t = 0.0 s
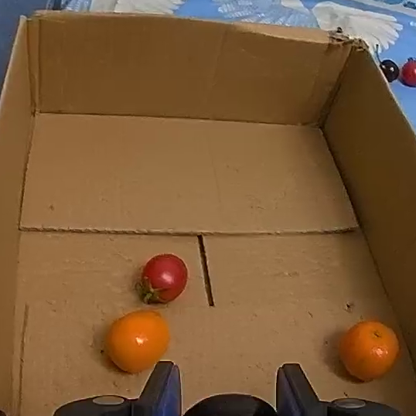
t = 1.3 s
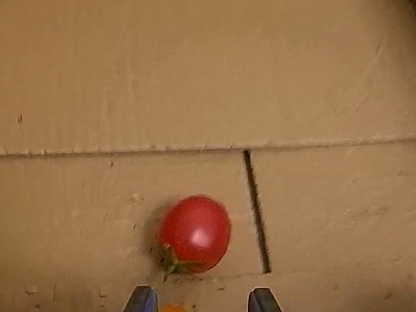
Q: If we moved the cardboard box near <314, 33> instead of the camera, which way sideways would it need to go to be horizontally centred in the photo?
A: left
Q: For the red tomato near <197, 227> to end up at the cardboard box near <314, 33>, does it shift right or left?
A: right
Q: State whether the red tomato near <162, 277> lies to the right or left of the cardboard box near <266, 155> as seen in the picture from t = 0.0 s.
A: left
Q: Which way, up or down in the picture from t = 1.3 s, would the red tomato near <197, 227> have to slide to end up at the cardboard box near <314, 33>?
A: up
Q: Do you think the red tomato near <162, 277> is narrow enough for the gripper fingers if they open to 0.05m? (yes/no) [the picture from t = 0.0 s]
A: Yes.
